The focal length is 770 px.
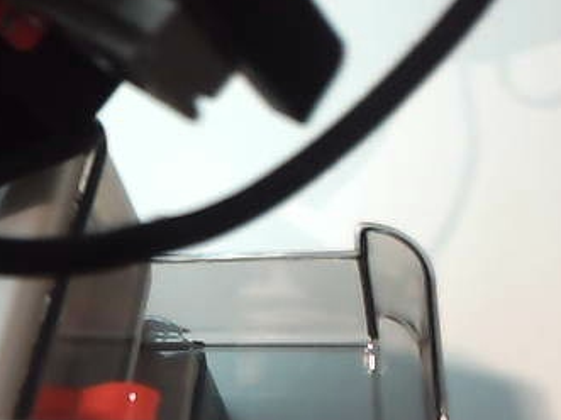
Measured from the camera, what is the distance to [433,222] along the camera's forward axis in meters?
0.304

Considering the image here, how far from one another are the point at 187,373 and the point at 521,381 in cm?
11.1

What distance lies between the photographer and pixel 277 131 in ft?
1.135

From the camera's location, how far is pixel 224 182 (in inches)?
13.12

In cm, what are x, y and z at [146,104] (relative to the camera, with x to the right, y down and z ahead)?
(-6.6, -5.2, 37.2)

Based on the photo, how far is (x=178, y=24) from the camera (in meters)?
0.074

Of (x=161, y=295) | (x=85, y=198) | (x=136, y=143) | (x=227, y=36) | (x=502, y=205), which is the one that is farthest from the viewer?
(x=136, y=143)

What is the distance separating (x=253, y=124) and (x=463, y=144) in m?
0.091

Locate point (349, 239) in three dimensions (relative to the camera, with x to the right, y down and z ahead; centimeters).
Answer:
(2.7, 1.2, 30.5)

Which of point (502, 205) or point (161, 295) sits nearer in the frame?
point (161, 295)

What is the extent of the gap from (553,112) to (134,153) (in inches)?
7.06

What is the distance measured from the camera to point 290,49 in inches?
2.88

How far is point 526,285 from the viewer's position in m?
0.282

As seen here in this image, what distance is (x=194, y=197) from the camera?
0.331 metres

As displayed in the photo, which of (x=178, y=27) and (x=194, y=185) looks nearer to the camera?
(x=178, y=27)

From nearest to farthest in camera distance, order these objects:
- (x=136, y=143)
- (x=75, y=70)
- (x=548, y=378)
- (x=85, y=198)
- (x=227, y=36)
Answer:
(x=227, y=36) → (x=75, y=70) → (x=85, y=198) → (x=548, y=378) → (x=136, y=143)

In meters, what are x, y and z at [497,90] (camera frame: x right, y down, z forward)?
(0.091, -0.051, 0.339)

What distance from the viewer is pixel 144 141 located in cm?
35.6

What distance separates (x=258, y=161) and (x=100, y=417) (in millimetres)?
211

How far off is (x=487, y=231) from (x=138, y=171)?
5.93 inches

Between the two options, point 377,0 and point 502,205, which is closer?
point 502,205

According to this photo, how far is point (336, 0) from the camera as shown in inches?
15.45

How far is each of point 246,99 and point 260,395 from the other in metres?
0.149
